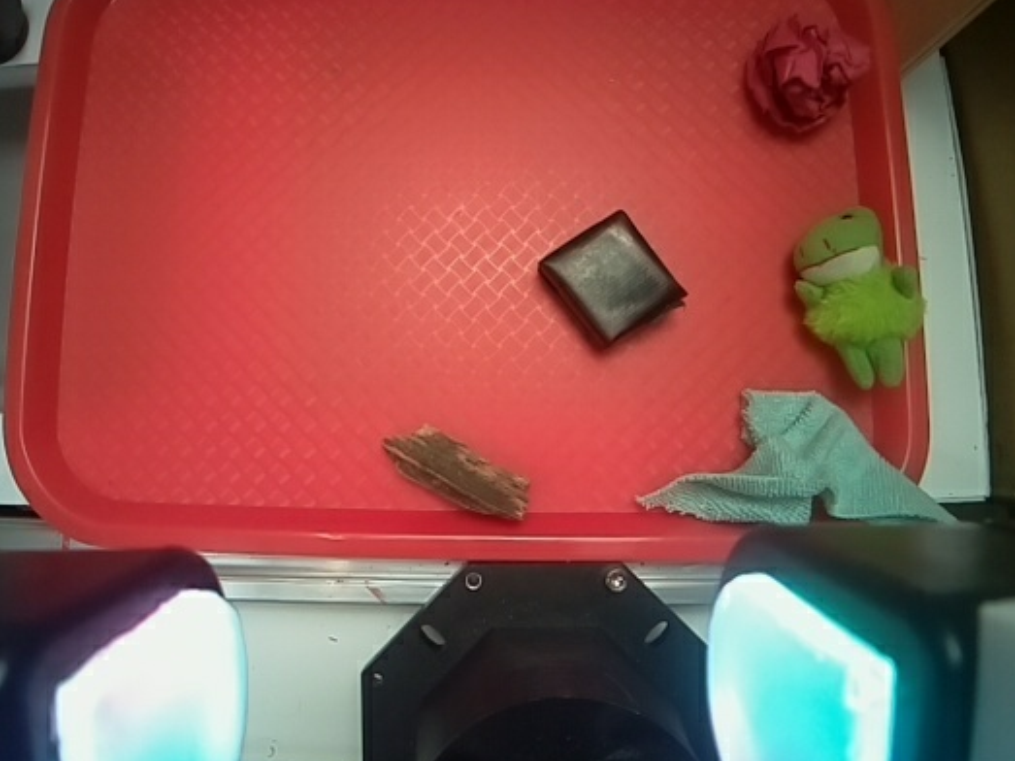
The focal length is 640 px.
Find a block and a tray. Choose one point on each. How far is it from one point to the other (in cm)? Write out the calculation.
Block: pixel (612, 278), depth ≈ 27.7 cm
Tray: pixel (251, 175), depth ≈ 31.4 cm
Gap across the image ≈ 17.8 cm
Depth gap = 31.4 − 27.7 = 3.7 cm
Distance = √(gap across the image² + depth gap²) = √(17.8² + 3.7²) = 18.2 cm
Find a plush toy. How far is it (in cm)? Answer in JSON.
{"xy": [854, 292], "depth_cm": 27.1}
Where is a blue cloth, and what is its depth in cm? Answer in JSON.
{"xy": [792, 476], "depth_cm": 27.6}
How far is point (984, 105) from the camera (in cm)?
28.7
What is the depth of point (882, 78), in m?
0.284
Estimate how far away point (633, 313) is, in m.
0.276
